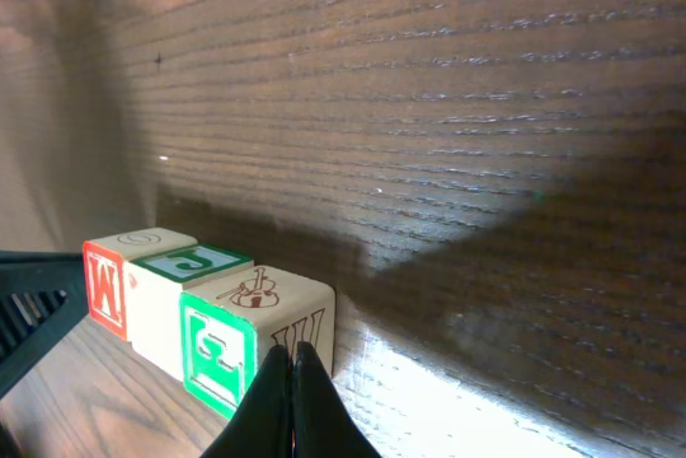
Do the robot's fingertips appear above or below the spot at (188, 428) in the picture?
above
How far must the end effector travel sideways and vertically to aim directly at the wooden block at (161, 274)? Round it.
3 centimetres to the left / 1 centimetre up
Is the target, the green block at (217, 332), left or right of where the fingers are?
left
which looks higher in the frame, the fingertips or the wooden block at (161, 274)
the wooden block at (161, 274)
